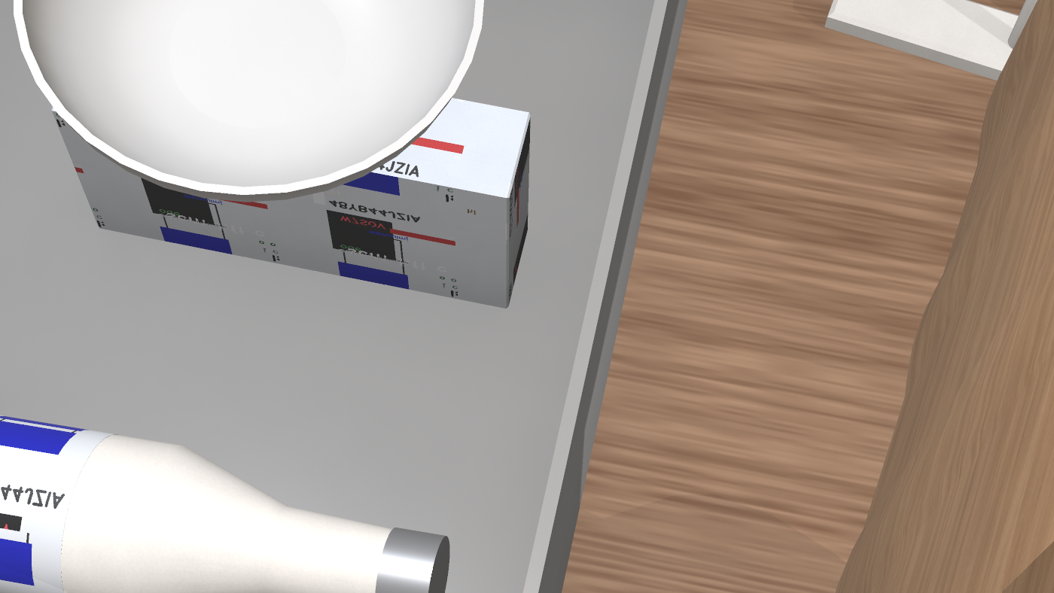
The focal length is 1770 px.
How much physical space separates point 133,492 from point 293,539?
53 mm

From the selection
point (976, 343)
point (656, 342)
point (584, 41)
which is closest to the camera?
point (976, 343)

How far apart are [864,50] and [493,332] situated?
0.21 metres

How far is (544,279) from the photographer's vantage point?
720 mm

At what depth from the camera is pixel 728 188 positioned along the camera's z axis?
0.74 metres

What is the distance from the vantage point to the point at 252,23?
66.0 cm

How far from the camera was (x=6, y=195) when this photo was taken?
736mm

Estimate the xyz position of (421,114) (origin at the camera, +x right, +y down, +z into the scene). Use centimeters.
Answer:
(-3.7, -6.4, 62.4)

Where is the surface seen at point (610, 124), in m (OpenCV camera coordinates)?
(0.036, -0.073, 0.750)

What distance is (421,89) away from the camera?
2.091 feet

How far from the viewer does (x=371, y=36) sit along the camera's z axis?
66.1cm

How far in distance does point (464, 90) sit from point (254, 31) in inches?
4.88

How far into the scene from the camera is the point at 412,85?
642 millimetres

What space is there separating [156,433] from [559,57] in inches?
9.24

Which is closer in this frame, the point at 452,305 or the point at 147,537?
the point at 147,537

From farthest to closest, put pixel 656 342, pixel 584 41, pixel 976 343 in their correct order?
pixel 584 41 → pixel 656 342 → pixel 976 343

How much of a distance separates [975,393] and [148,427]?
0.41 metres

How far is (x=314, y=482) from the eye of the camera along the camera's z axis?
26.93 inches

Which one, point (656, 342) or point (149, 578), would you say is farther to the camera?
point (656, 342)

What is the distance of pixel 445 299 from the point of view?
2.350 feet

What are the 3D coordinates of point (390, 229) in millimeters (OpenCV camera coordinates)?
(-52, -26, 675)

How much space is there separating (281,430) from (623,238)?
0.572ft
